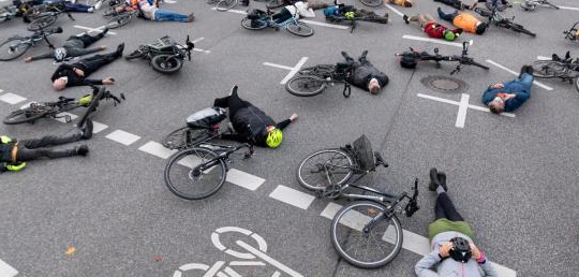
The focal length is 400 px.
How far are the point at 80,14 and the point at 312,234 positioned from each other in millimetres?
15811

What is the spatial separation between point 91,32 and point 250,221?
1123 cm

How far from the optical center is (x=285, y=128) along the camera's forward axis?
353 inches

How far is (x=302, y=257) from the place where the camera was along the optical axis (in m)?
5.82

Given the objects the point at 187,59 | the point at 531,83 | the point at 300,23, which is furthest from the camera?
the point at 300,23

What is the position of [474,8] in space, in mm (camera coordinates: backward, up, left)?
(-16931, 5385, -7626)

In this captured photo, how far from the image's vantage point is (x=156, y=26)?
15528mm

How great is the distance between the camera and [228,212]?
21.7 ft

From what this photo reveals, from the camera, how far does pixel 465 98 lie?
1050cm

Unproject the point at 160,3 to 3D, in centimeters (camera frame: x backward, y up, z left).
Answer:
(-1810, 617, 595)

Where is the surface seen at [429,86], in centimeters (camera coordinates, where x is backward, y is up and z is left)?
(-1109, 142, -381)

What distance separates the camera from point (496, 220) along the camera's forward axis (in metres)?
6.65

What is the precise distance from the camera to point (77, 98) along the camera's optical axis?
10224mm

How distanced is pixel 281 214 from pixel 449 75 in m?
7.66

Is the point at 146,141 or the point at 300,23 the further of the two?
the point at 300,23

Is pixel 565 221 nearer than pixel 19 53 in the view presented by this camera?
Yes

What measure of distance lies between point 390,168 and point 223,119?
142 inches

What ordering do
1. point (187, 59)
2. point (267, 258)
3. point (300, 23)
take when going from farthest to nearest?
point (300, 23) → point (187, 59) → point (267, 258)

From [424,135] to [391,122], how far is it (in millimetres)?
803

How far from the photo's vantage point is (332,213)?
21.8 ft

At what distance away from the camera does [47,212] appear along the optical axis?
6.50m

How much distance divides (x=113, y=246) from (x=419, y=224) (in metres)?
4.82
